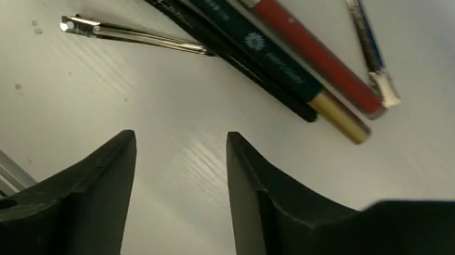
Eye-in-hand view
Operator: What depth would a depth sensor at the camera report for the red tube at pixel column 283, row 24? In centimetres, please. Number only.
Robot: 18.8
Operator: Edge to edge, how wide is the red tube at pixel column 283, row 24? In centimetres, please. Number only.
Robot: 1.2
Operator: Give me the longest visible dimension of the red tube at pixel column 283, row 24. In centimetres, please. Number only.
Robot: 9.3
